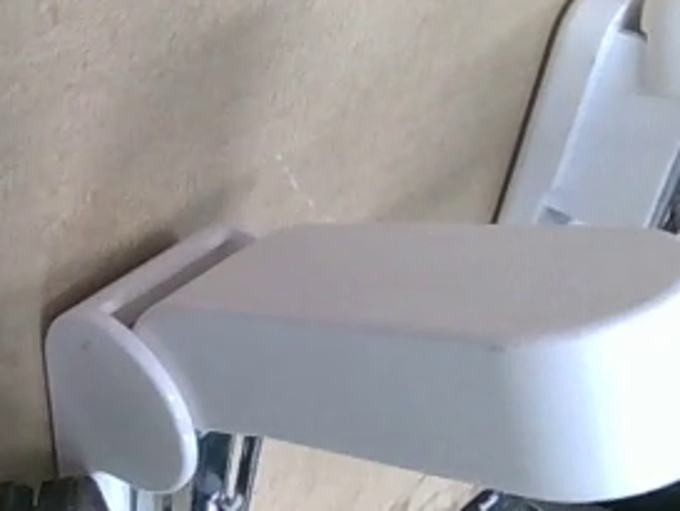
1. Estimate the camera's range to the point at [340, 272].
~114 mm
2. Depth reading at the point at [494, 190]?
~229 mm
3. Quick one: depth of the point at [646, 93]?
~212 mm
4. Range to the point at [315, 427]?
~108 mm
5. Along the viewing direction, how far away is the point at [561, 469]?
~91 mm
6. Is the point at [581, 375] in front of the point at [190, 198], as seen from the camera? Answer yes or no.
Yes
7. what's the real distance the point at [581, 375] to the point at [494, 190]
~143 mm
8. Any idea how far the point at [315, 427] is from the point at [340, 272]?
~17 mm
